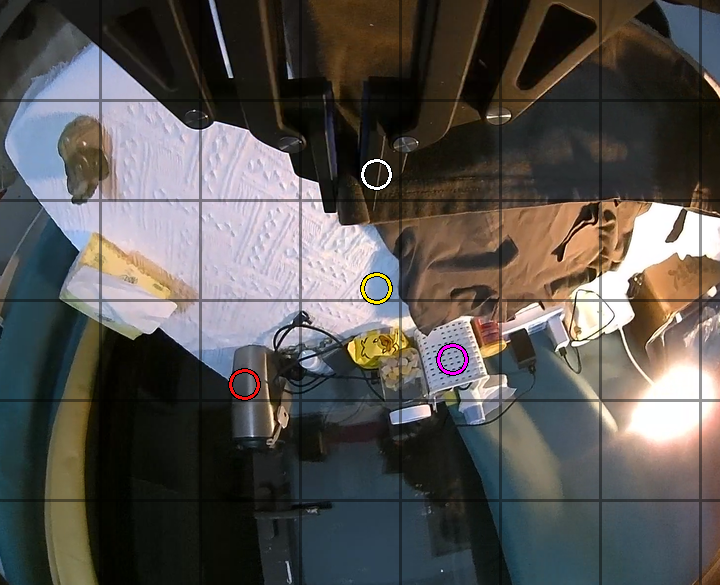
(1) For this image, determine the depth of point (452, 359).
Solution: Roughly 45.6 centimeters.
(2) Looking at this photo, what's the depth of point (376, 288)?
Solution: Roughly 38.7 centimeters.
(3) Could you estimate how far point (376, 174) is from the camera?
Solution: Roughly 9.7 centimeters.
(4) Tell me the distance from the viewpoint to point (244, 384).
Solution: Roughly 42.4 centimeters.
